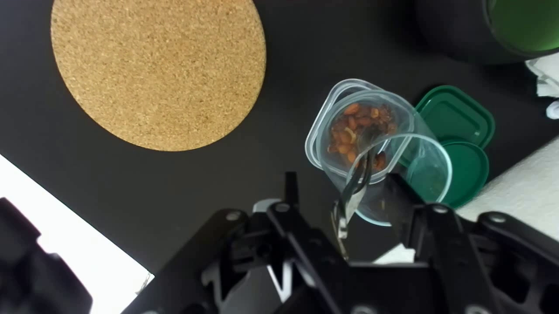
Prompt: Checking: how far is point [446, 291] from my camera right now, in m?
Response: About 0.076 meters

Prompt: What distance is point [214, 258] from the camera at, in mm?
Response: About 95 millimeters

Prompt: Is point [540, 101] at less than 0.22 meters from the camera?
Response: No

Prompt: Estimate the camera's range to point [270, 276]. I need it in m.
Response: About 0.387 meters

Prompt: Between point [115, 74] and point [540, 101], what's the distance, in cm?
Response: About 41.5 centimeters

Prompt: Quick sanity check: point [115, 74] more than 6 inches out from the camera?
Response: Yes

